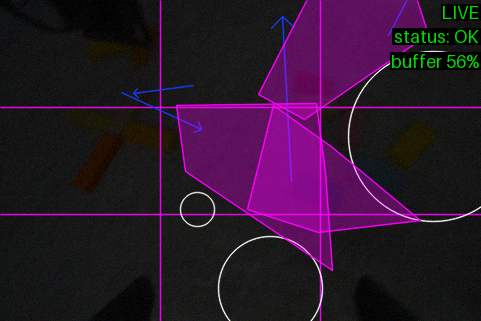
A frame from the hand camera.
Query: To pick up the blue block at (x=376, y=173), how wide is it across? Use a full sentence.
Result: The width across the blue block at (x=376, y=173) works out to 32 millimeters.
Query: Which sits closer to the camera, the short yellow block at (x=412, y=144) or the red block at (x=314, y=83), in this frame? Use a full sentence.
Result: Comparing the short yellow block at (x=412, y=144) and the red block at (x=314, y=83), the smaller distance from the camera belongs to the short yellow block.
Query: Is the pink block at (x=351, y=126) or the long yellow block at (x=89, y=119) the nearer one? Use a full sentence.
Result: Of the pink block at (x=351, y=126) and the long yellow block at (x=89, y=119), nearest the camera position is the pink block.
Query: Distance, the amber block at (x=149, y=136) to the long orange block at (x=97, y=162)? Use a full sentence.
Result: In the real scene, the amber block at (x=149, y=136) and the long orange block at (x=97, y=162) are separated by 88 millimeters, point to point.
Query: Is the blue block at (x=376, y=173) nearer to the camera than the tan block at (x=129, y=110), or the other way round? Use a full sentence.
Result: From the camera's viewpoint, the closer of the tan block at (x=129, y=110) and the blue block at (x=376, y=173) is the blue block.
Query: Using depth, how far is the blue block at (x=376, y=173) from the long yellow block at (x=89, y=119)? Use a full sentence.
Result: The distance from the blue block at (x=376, y=173) to the long yellow block at (x=89, y=119) is 459 millimeters.
